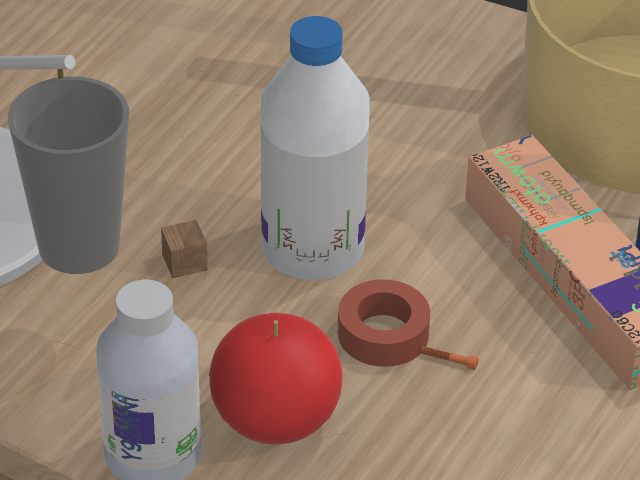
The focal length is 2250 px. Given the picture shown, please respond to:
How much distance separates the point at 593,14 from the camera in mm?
1534

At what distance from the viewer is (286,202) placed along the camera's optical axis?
133.8 cm

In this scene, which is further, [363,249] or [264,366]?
[363,249]

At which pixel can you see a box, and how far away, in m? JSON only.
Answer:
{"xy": [563, 246], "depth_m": 1.345}

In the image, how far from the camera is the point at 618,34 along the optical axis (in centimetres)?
155.2

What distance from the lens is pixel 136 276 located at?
137.5 cm

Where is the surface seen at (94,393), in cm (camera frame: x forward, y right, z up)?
(130.3, -13.0, -8.9)

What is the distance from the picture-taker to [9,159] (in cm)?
143.3

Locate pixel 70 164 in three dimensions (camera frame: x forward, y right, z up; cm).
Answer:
(121.1, -13.4, 4.1)

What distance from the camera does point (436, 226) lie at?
141.2 centimetres

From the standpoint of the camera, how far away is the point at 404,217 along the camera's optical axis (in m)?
1.418

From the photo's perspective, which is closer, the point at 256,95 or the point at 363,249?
the point at 363,249

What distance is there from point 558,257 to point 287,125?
0.182 m

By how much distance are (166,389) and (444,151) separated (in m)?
0.340

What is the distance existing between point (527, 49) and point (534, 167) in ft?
0.308

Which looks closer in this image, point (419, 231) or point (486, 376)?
point (486, 376)

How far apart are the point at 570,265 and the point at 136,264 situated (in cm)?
26.6

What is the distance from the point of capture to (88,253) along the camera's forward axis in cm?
126.7

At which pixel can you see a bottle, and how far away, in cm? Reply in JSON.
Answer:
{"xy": [149, 387], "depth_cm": 119.7}
